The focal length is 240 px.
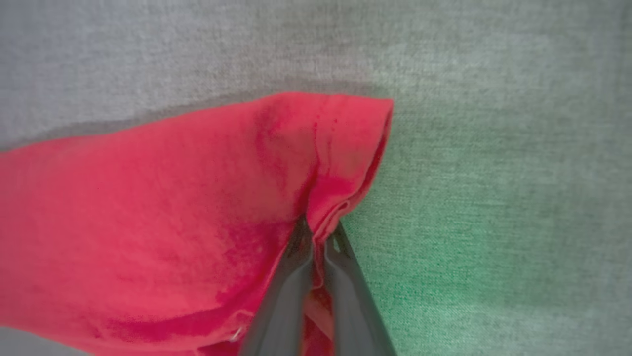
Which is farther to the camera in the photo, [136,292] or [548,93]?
[136,292]

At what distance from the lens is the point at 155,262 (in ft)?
0.324

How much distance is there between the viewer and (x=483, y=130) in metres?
0.077

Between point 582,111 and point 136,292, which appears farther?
point 136,292

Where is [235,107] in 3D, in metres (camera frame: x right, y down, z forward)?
(-0.026, -0.023, 0.081)

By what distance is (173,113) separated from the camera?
9.2 centimetres

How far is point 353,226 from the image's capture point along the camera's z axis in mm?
90

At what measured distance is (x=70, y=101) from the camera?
0.328 ft

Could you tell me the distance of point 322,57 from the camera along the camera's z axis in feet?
0.263

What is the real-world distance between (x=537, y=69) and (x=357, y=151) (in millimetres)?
61

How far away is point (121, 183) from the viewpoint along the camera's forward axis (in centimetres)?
9.1

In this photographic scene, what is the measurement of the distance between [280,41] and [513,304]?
0.413ft

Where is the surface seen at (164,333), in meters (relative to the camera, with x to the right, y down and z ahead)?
(-0.067, 0.070, 0.106)

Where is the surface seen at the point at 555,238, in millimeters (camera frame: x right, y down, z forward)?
(82, 21, 80)

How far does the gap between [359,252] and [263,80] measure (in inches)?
2.81

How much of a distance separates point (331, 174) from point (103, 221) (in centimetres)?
9.5

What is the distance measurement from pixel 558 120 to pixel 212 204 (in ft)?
0.387

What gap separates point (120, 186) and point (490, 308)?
147 millimetres

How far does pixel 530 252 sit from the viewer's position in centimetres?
8.2

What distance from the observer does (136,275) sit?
10.2 centimetres
